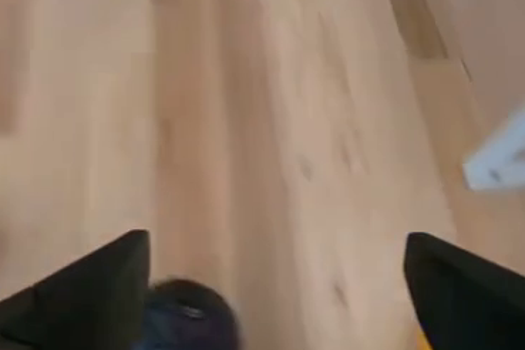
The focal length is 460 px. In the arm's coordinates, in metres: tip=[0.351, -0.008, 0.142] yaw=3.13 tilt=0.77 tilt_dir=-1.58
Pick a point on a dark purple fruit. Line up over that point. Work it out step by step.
Dark purple fruit: at (185, 342)
Spot straight below the gripper: (256, 319)
Gap right in the image ≈ -0.033 m
Gap up in the image ≈ -0.014 m
Image right, in the arm's axes = (cos(yaw), sin(yaw)) = (cos(3.13), sin(3.13)) = (-1.000, 0.012)
Image up, in the arm's axes = (-sin(yaw), cos(yaw)) = (-0.012, -1.000)
Move = gap right × image right + gap up × image up = -0.033 × (-1.000, 0.012) + (-0.014) × (-0.012, -1.000) = (0.033, 0.014) m
Target = tip + move = (0.351, -0.008) + (0.033, 0.014) = (0.384, 0.006) m
Distance to move = √(0.033² + 0.014²) = 0.036 m
Lined up before the move (within 0.02 m)? 0.036 ≥ 0.02, so no
